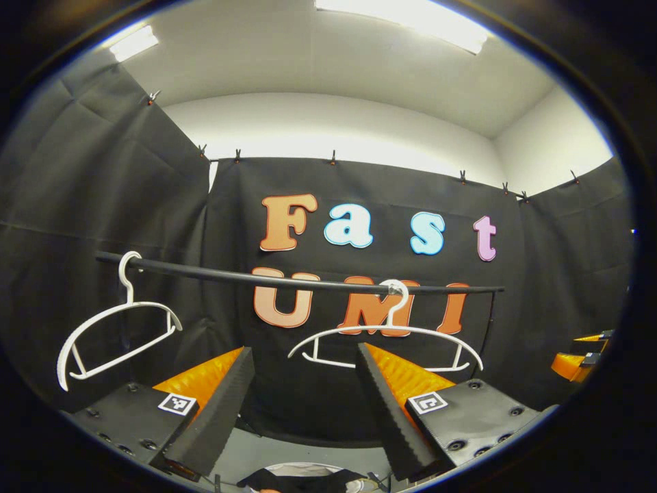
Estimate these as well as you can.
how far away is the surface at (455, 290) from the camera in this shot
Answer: 35.6 centimetres
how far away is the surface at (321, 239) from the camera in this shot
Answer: 106.8 centimetres
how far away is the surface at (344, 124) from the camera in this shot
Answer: 124.2 centimetres
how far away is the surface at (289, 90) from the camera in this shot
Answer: 142.4 centimetres
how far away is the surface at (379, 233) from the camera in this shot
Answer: 105.5 centimetres
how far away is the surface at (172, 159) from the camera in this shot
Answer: 78.5 centimetres
